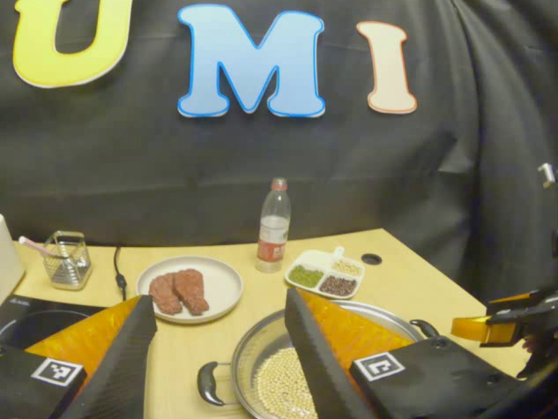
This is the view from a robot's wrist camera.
For this image, determine the depth of the pot located at (256,355). Answer in cm.

35.4 centimetres.

From this vantage point, how far off is the cooktop located at (27,325)? Answer in cm.

28.1 centimetres.

What's the z-distance of point (187,196) from the camera? Answer in cm.

63.6 centimetres.

In this photo, does point (11,308) lie less than 20 centimetres from the point the shot was taken from?

Nope.

For this image, is point (181,370) less than 27 centimetres away from the camera?

Nope.

What's the camera's distance to point (213,150)? Answer in cm.

59.9 centimetres.

